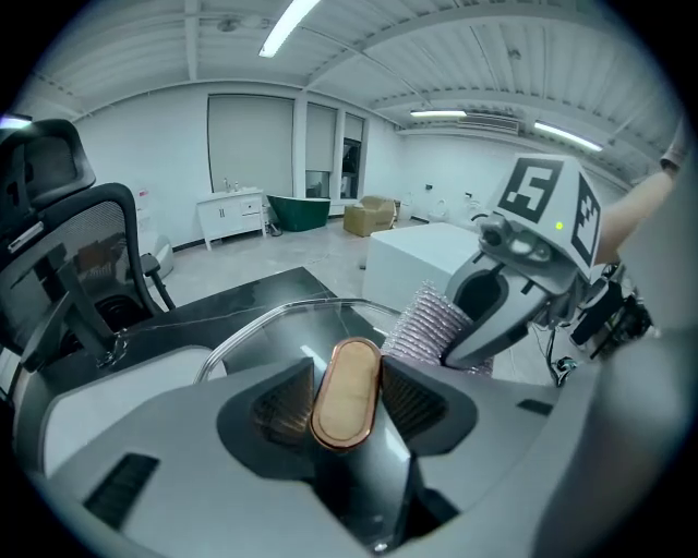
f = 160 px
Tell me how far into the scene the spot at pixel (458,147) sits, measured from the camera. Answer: approx. 116.3 inches
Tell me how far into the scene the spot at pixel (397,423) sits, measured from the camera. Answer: approx. 3.3 inches
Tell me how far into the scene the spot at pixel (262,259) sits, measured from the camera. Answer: approx. 76.2 inches
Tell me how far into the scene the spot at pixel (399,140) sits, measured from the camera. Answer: approx. 151.3 inches
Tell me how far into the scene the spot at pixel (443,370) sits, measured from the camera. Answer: approx. 3.0 inches
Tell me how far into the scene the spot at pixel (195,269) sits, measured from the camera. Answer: approx. 64.0 inches
